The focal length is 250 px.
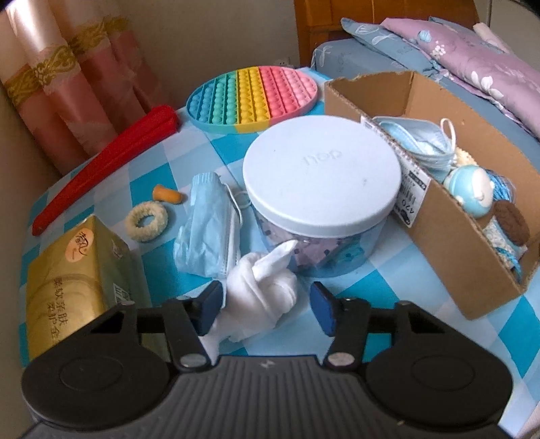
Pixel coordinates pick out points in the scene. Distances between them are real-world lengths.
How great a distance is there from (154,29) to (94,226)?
3.102 ft

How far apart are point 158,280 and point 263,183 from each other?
12.6 cm

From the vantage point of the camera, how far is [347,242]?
13.9cm

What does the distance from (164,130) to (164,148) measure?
30mm

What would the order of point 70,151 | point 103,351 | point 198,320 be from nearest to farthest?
point 103,351 < point 198,320 < point 70,151

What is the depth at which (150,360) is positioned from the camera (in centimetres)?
5.7

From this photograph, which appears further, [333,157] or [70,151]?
[70,151]

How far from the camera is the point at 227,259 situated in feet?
0.585

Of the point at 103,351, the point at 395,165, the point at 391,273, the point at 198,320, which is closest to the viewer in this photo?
the point at 103,351

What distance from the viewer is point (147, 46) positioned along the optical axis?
0.699 m

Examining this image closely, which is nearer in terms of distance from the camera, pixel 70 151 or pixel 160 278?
pixel 160 278

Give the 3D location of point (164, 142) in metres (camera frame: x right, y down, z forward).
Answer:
(-0.141, -0.114, 0.310)

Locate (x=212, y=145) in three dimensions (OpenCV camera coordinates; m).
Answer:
(-0.066, -0.097, 0.288)

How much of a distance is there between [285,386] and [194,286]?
0.150 m

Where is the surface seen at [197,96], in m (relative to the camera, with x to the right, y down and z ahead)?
(-0.112, -0.206, 0.350)

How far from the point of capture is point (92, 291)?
0.126 metres

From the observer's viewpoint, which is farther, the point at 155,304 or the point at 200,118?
the point at 200,118

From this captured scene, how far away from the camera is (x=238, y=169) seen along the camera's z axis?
256 mm

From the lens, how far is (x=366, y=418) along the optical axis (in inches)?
1.52

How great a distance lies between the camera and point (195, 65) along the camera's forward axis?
2.822ft

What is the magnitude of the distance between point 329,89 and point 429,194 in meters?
0.126

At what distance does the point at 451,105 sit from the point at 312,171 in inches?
8.06

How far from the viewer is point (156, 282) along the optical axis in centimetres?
19.3
